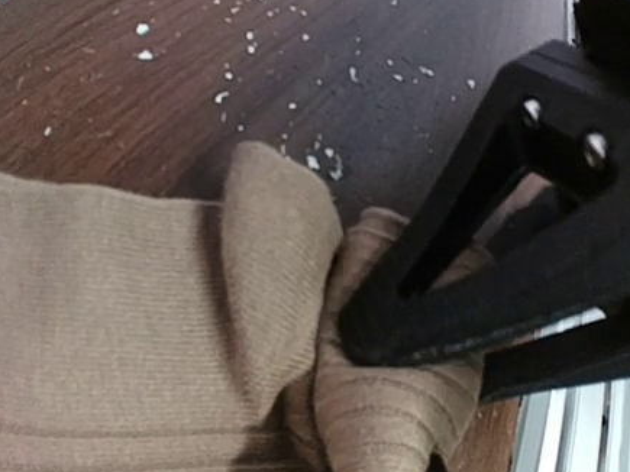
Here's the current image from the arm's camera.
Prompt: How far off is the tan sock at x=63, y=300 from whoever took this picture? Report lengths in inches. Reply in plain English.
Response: Depth: 3.4 in.

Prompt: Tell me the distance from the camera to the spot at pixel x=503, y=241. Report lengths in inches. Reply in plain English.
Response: About 5.2 in.

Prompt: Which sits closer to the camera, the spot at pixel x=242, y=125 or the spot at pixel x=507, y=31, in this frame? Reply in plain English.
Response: The spot at pixel x=242, y=125 is in front.

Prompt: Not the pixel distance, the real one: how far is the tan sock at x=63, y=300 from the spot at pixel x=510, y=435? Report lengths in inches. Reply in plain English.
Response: Close to 5.2 in.

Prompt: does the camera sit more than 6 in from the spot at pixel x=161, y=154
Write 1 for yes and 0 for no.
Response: 0

